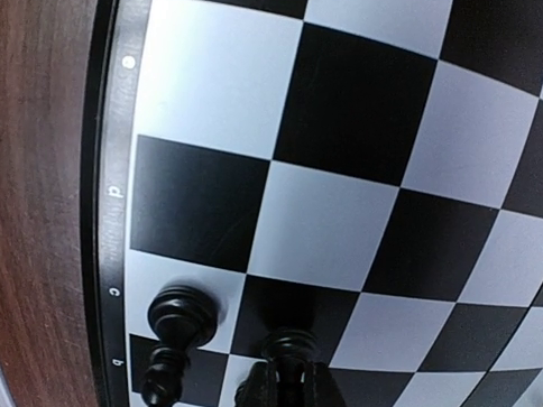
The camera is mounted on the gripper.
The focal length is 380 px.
**Question:** dist point (252,333) to point (33,222)?
A) 46 millimetres B) 81 millimetres
**Answer:** B

**Question:** Find the distance between point (121,7) and the camera.
A) 71 millimetres B) 33 millimetres
**Answer:** A

**Question:** What's the distance from my viewpoint to point (157,119)?
A) 81 millimetres B) 27 millimetres C) 47 millimetres D) 141 millimetres
**Answer:** A

